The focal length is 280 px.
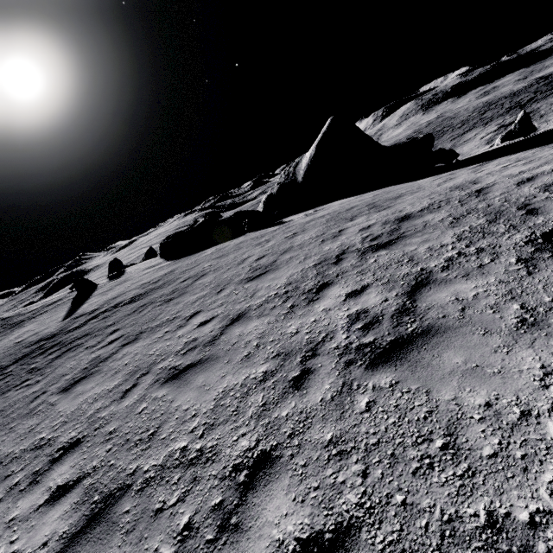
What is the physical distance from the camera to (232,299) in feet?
26.9

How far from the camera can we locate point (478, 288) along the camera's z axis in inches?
167

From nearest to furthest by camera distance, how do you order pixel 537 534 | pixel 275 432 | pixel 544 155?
1. pixel 537 534
2. pixel 275 432
3. pixel 544 155

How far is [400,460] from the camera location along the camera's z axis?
2.60 metres

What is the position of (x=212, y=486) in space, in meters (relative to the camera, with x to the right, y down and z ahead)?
(-0.73, 2.40, 3.16)

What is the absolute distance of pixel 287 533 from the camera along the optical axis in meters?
2.46

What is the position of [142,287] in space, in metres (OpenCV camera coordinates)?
(-7.50, 0.60, 15.44)

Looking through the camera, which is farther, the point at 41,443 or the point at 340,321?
the point at 41,443

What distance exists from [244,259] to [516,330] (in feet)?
31.0

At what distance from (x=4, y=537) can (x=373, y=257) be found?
313 inches

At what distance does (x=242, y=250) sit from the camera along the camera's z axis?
1374 centimetres

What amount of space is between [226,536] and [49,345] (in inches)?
547

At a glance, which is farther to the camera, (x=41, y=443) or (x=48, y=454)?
(x=41, y=443)

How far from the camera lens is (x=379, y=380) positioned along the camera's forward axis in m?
3.48

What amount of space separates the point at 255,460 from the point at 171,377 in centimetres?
312

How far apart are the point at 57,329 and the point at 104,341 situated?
7.47 m

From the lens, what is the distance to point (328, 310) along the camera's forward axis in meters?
5.46

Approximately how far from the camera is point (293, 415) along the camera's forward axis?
3.57 metres

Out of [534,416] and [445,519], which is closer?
[445,519]

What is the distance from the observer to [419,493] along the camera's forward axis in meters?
2.32

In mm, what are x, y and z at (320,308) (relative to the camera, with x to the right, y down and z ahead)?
(910, 662, 5652)

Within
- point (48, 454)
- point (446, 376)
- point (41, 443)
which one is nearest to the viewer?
point (446, 376)

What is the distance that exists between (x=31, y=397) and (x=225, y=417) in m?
7.62
